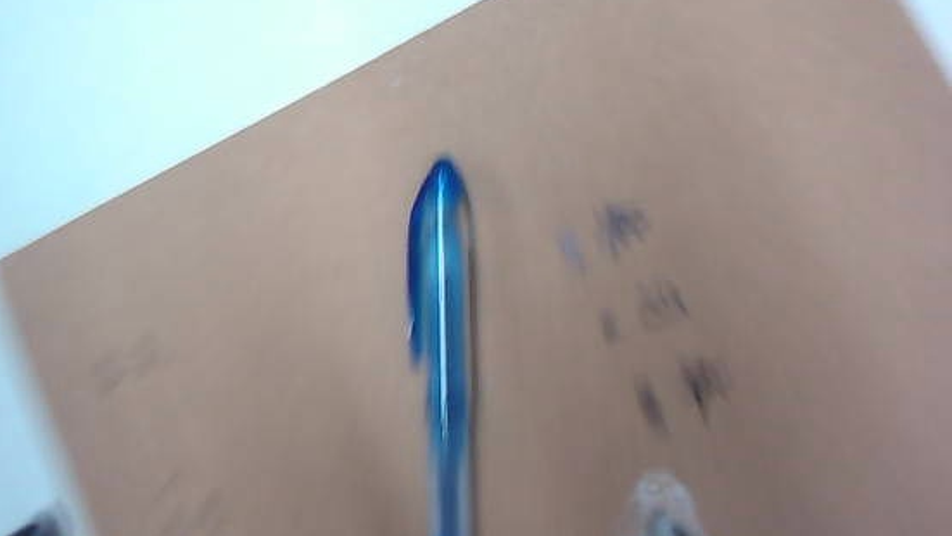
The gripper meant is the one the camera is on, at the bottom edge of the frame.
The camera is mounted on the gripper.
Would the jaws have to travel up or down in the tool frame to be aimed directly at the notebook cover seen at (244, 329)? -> Go down.
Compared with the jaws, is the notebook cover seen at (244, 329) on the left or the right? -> It's left for the notebook cover seen at (244, 329).
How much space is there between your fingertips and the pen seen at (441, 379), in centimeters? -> 10.3 cm in a straight line.
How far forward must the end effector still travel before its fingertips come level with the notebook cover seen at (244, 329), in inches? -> 4.4 in ahead.
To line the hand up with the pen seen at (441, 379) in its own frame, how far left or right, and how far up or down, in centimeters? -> It's 1.5 cm to the right and 5.5 cm down in the gripper's frame.
